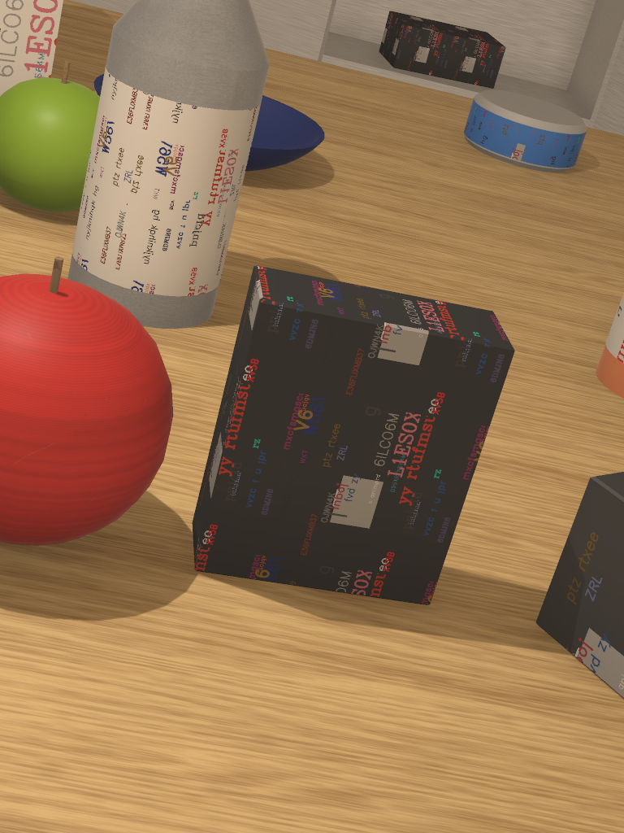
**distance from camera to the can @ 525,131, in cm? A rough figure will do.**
98 centimeters

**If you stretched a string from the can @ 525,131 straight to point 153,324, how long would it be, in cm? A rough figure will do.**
48 centimeters

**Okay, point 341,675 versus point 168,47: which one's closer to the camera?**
point 341,675

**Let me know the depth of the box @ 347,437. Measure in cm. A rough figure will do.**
41 centimeters

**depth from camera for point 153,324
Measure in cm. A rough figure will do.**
59 centimeters

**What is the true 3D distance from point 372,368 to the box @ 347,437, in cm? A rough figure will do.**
2 centimeters

